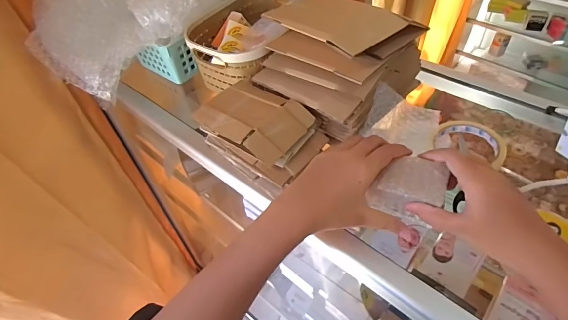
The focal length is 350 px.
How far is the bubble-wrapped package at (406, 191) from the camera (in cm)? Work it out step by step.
Endpoints: (379, 174), (444, 204)
Actual span ≈ 8.1 cm
Span in the image = √((444 - 379)² + (204 - 174)²) = 72 px
Distance = focal length × actual span / span in the image = 350 × 8.1 / 72 = 39.4 cm
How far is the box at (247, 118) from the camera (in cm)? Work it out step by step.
Endpoints: (208, 101), (296, 149)
Actual span ≈ 13.4 cm
Span in the image = √((296 - 208)² + (149 - 101)²) = 100 px
Distance = focal length × actual span / span in the image = 350 × 13.4 / 100 = 46.9 cm
